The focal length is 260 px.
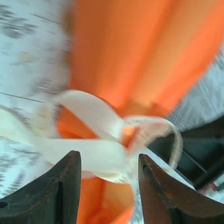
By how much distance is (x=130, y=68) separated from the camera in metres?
0.222

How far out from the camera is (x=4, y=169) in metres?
0.249

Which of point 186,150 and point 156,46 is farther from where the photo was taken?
point 186,150

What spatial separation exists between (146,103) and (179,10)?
3.26 inches

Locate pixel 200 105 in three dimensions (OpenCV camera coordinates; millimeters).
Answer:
(153, -12, 453)

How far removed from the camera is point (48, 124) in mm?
273

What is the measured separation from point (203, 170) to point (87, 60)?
0.186 meters

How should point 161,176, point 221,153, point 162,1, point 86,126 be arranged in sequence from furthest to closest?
1. point 221,153
2. point 86,126
3. point 162,1
4. point 161,176

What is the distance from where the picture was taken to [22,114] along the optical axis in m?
0.253

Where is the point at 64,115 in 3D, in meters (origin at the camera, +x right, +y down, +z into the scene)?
(-0.048, 0.003, 0.258)

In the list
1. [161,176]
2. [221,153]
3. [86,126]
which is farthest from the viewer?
[221,153]

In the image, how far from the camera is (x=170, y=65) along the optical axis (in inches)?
8.99

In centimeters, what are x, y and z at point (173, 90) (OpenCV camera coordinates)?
(6.1, -2.1, 25.9)

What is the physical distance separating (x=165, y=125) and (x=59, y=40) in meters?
0.143

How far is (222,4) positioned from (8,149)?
9.16 inches

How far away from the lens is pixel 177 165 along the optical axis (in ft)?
0.990

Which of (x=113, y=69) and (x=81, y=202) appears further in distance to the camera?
(x=81, y=202)

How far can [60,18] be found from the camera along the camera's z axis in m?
0.265

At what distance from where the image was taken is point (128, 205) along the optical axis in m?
0.232

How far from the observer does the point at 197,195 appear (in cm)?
8.2

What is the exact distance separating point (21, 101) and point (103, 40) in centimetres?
10.3

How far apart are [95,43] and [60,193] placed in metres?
0.153

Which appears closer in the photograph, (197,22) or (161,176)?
(161,176)
